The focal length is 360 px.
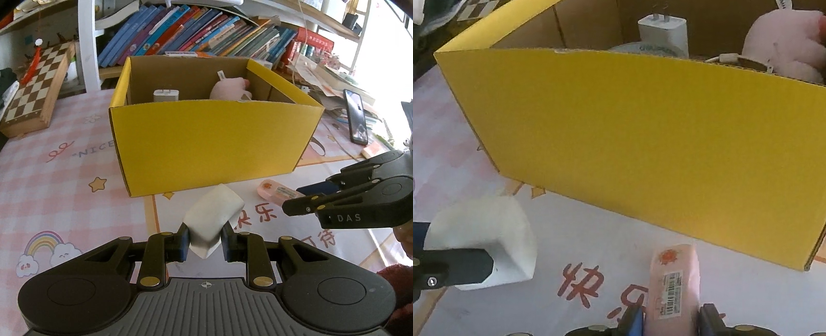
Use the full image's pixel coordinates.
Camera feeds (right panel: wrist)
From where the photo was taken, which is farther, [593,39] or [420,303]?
[593,39]

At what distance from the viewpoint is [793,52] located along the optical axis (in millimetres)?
230

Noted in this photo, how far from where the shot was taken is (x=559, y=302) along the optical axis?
196mm

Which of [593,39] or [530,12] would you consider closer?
[530,12]

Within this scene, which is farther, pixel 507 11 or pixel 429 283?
pixel 507 11

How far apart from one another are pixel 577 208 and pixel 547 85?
0.099 metres

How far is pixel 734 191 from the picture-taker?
15.9cm

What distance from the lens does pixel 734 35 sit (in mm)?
313

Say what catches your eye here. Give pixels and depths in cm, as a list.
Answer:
- tube [672, 297]: 13.3 cm

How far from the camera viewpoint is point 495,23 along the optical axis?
9.33 inches

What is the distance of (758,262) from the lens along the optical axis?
186mm

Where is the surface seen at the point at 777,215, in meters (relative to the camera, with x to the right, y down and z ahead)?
(0.073, 0.021, 0.155)

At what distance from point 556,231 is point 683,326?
0.428 feet

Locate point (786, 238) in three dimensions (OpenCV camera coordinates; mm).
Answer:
(84, 34, 163)

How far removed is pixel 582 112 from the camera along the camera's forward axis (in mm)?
173

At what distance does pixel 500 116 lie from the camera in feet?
0.706

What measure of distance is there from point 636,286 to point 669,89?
113 millimetres

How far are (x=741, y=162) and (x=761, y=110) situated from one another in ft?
0.098
